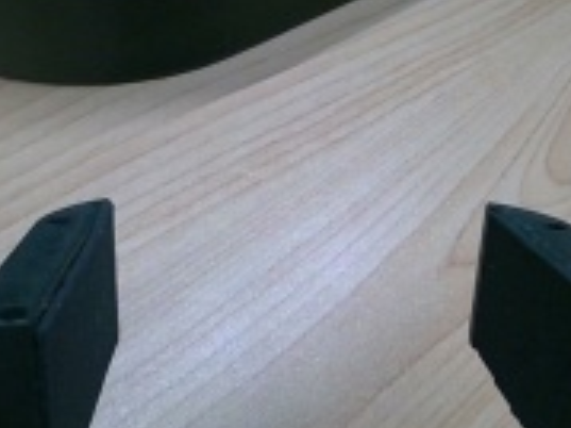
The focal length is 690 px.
Could you estimate how far the spot at pixel (550, 132) is from the camera, in cm? Round it. Just the number. 21
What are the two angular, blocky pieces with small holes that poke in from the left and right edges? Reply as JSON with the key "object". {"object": "gripper fingers"}
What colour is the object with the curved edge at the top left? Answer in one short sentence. It is a very dark, nearly black colour.
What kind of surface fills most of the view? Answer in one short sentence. It is a light surface with a wood-grain pattern.
Identify whichever of the spot at pixel (499, 36) and the spot at pixel (244, 237) lies farther from the camera. spot at pixel (499, 36)
